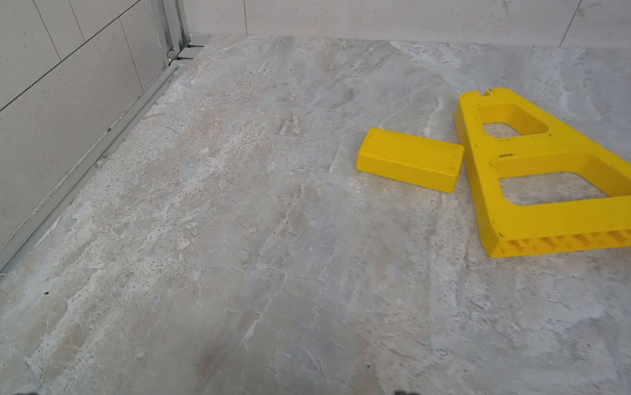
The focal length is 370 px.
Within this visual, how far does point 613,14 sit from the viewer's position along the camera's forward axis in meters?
0.385

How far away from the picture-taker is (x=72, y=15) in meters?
0.314

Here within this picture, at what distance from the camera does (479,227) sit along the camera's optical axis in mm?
241

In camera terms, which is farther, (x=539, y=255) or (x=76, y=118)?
(x=76, y=118)

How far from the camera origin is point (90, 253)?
218 mm

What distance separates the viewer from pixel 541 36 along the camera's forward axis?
0.404 m

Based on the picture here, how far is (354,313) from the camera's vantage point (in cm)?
20.4

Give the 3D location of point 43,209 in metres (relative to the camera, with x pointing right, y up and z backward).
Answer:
(-0.256, -0.011, -0.303)

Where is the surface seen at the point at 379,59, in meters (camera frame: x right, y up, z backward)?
(0.053, 0.120, -0.373)

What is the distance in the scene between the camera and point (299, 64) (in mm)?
372

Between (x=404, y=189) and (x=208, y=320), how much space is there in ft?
0.478

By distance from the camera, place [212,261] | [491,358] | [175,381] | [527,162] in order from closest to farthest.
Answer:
[175,381] < [491,358] < [212,261] < [527,162]

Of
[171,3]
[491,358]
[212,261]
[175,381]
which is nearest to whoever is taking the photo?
[175,381]

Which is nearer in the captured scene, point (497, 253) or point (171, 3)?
point (497, 253)

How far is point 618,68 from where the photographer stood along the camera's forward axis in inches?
13.96

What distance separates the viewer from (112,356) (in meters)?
0.178

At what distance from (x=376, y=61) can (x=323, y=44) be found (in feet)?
0.196

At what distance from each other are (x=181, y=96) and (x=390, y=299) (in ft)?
0.826

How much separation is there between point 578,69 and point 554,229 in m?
0.186

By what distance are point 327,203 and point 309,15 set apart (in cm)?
26.3

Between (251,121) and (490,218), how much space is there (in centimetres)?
18.0

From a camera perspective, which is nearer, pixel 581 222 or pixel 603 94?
pixel 581 222

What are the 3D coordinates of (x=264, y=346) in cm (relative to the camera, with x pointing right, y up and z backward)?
(-2.7, -7.0, -18.9)
